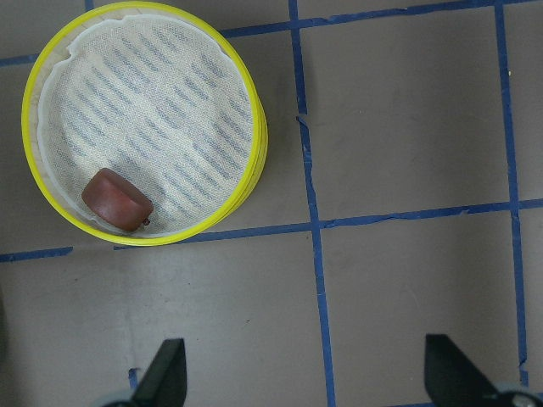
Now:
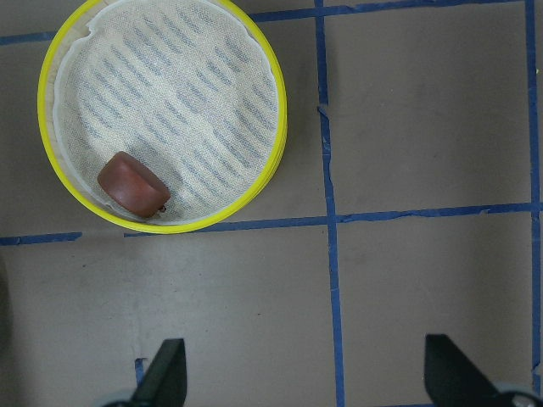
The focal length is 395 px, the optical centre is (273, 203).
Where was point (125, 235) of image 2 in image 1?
[114, 248]
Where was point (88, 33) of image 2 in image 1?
[69, 56]
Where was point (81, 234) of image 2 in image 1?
[72, 249]
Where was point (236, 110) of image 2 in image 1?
[214, 124]
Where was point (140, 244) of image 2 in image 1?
[129, 256]
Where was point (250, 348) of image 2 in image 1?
[241, 354]
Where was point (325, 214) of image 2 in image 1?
[308, 220]
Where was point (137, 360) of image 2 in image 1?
[130, 371]
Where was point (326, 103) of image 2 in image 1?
[305, 113]
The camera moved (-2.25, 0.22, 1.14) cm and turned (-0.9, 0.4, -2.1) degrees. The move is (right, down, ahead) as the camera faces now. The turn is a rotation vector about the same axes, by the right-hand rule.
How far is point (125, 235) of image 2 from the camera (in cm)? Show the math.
Same point in image 1: (114, 248)
Lens distortion: small
Corrected for the turn = (114, 248) rotated by (0.9, -0.4, 2.1) degrees = (110, 236)
Disparity in x = 110 - 125 = -15 px
Pixels from centre = 110 - 273 = -163 px
Depth = (focal length × move right - pixels from centre × move ahead) / disparity = (395 × (-2.25) - (-163) × 1.14) / (-15) = (-888.75 - (-185.82)) / (-15) = -702.93 / (-15) = 46.9 cm
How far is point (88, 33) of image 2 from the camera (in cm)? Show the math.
Same point in image 1: (69, 56)
Lens distortion: small
Corrected for the turn = (69, 56) rotated by (0.9, -0.4, 2.1) degrees = (70, 41)
Disparity in x = 70 - 88 = -18 px
Pixels from centre = 70 - 273 = -203 px
Depth = (focal length × move right - pixels from centre × move ahead) / disparity = (395 × (-2.25) - (-203) × 1.14) / (-18) = (-888.75 - (-231.42)) / (-18) = -657.33 / (-18) = 36.5 cm
